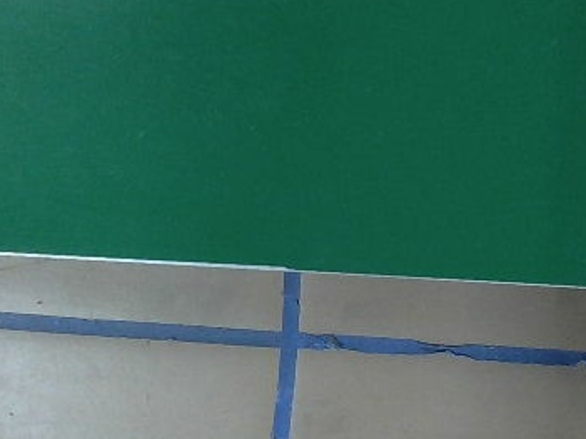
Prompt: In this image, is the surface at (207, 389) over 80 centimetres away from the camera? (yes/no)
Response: No

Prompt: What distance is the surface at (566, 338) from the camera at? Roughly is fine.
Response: About 46 centimetres

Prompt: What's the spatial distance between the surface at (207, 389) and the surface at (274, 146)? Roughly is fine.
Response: About 16 centimetres

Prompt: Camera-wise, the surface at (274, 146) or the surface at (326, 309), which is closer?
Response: The surface at (274, 146)

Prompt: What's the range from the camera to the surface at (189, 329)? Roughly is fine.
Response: About 46 centimetres

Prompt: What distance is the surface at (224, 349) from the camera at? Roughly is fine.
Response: About 46 centimetres

